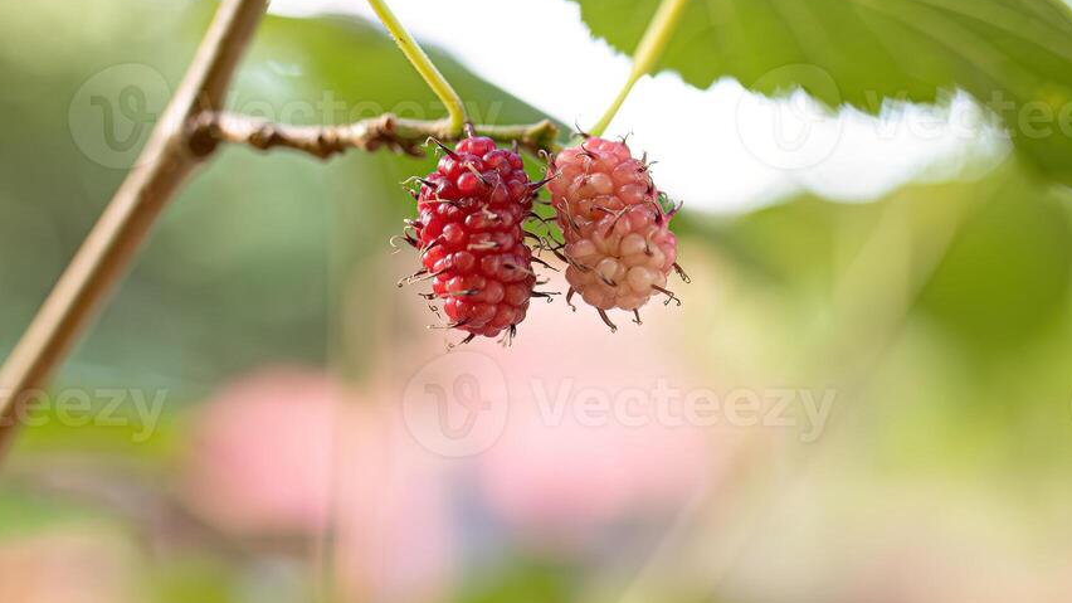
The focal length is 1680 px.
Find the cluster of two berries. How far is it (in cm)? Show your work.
Pixel: (506, 253)
Endpoints: (412, 237), (668, 225)
Apparent size = sqrt((668 - 412)^2 + (237 - 225)^2) = 256 px
Actual size ≈ 2.8 cm
Depth = focal length * actual size / apparent size = 1680 * 2.8 / 256 = 18.4 cm
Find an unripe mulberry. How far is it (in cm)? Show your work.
Pixel: (478, 237)
Endpoints: (472, 137), (483, 335)
Apparent size = sqrt((483 - 472)^2 + (335 - 137)^2) = 198 px
Actual size ≈ 2.1 cm
Depth = focal length * actual size / apparent size = 1680 * 2.1 / 198 = 17.8 cm
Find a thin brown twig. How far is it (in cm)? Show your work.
Pixel: (365, 135)
Endpoints: (214, 131), (554, 135)
Apparent size = sqrt((554 - 214)^2 + (135 - 131)^2) = 340 px
Actual size ≈ 3.8 cm
Depth = focal length * actual size / apparent size = 1680 * 3.8 / 340 = 18.8 cm
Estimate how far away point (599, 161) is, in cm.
18.4
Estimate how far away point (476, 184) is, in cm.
18.3
